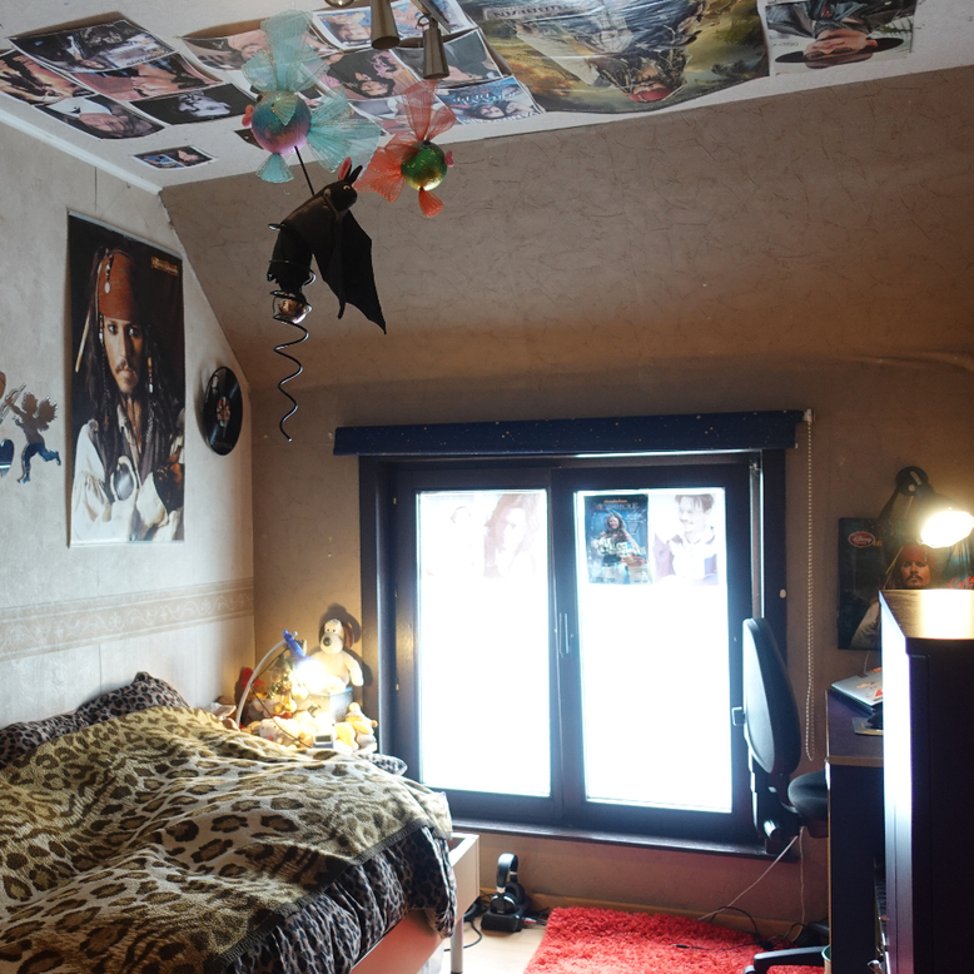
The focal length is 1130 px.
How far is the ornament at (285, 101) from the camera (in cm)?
195.0
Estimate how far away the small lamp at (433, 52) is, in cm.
224.0
